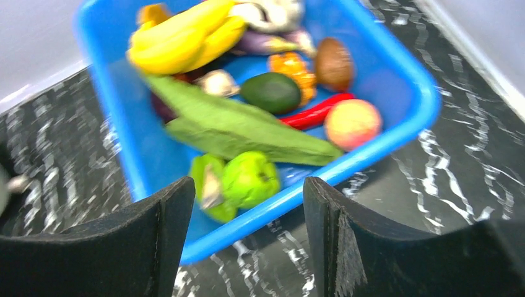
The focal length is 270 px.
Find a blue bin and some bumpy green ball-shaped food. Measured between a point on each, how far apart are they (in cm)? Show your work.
Blue bin: at (394, 83), depth ≈ 27.3 cm
Bumpy green ball-shaped food: at (250, 176), depth ≈ 29.2 cm
Offset across the image ≈ 17.7 cm
Depth offset = 29.2 - 27.3 = 1.9 cm
Total distance = √(offset across the image² + depth offset²) = √(17.7² + 1.9²) = 17.8 cm
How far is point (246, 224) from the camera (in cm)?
24.3
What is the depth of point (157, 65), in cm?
35.0
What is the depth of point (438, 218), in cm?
32.2
